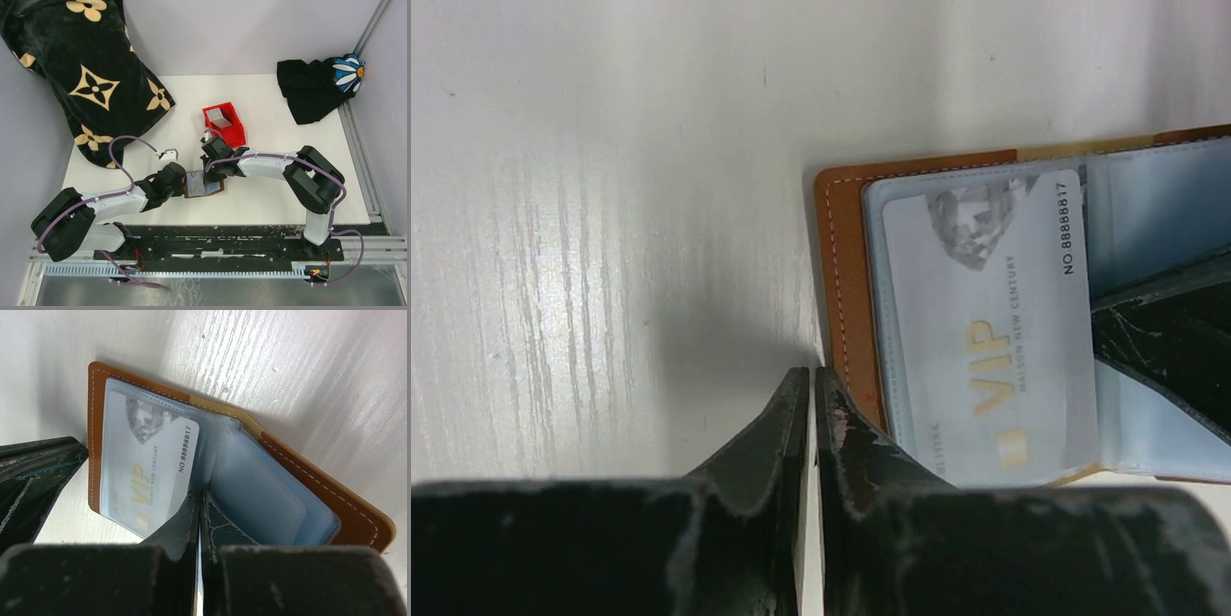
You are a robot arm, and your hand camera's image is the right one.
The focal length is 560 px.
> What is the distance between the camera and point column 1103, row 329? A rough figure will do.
I'd estimate 15 cm.
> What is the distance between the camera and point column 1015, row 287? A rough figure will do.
I'd estimate 15 cm.
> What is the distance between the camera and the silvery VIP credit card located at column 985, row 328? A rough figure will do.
I'd estimate 15 cm.
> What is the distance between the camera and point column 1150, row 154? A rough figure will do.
I'd estimate 15 cm.
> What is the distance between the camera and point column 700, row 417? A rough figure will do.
I'd estimate 15 cm.
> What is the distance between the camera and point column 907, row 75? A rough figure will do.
I'd estimate 15 cm.
